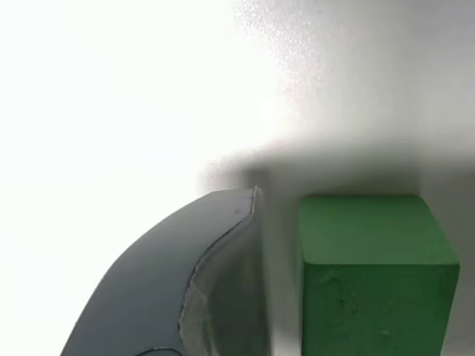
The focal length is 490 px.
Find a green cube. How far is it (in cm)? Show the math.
Position in the image: (381, 268)
Edge pixels: (303, 285), (455, 285)
Span in the image = 455 - 303 = 152 px
True span ≈ 3.8 cm
Distance = focal length * true span / span in the image = 490 * 3.8 / 152 = 12.2 cm
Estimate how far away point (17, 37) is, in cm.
13.3
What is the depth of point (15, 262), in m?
0.173
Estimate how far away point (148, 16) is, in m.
0.129
